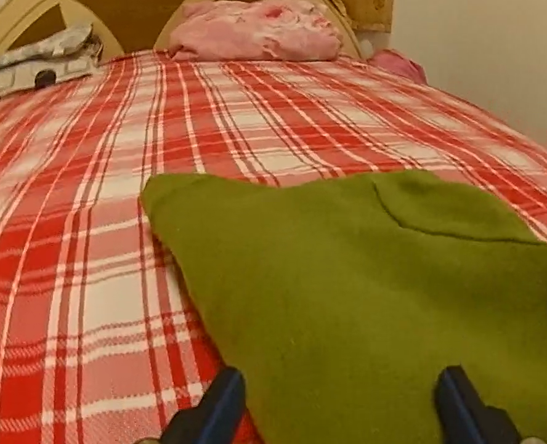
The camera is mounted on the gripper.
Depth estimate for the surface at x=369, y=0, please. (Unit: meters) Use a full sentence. Along the camera's viewing axis, the surface at x=369, y=0 is 1.56 metres out.
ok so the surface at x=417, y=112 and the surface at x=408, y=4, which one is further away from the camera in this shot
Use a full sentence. Between the surface at x=417, y=112 and the surface at x=408, y=4, the more distant from the lens is the surface at x=408, y=4.
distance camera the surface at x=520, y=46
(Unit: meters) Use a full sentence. From the lens, the surface at x=520, y=46 is about 1.30 metres away.
